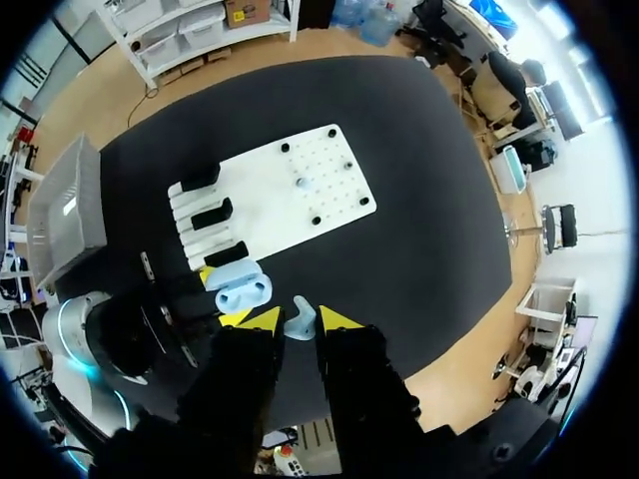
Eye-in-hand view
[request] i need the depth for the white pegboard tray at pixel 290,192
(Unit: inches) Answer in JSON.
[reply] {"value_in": 11.8}
